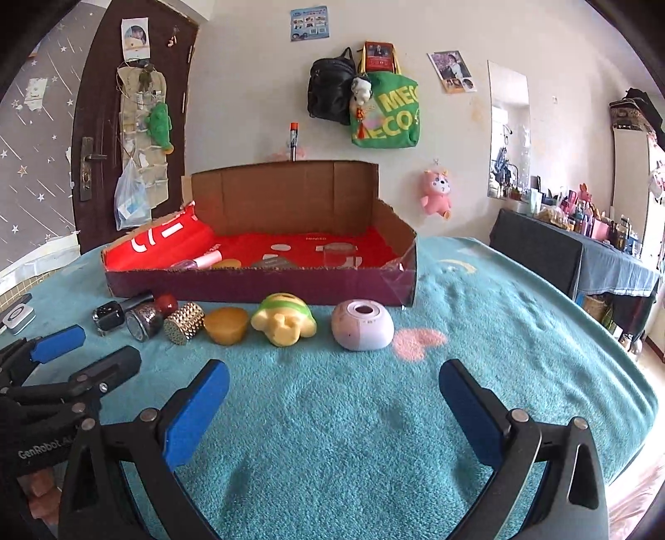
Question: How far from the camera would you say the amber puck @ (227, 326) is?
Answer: Estimated at 7.0 inches.

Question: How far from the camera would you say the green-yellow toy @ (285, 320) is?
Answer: Estimated at 6.6 inches.

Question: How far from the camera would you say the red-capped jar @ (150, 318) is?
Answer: Estimated at 6.9 inches.

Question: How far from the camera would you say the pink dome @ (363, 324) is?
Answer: Estimated at 6.8 inches.

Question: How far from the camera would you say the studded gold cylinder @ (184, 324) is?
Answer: Estimated at 6.7 inches.

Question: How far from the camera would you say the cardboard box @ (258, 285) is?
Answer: Estimated at 8.7 inches.

